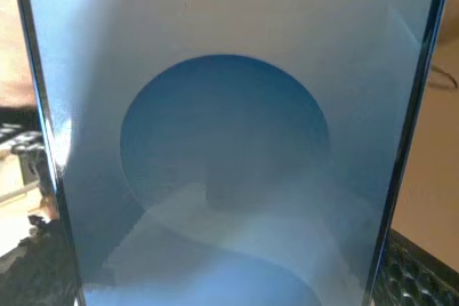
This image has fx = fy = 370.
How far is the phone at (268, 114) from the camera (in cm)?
7.3
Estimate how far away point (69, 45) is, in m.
0.068
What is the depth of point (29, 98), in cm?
45.2
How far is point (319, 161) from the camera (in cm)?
7.7
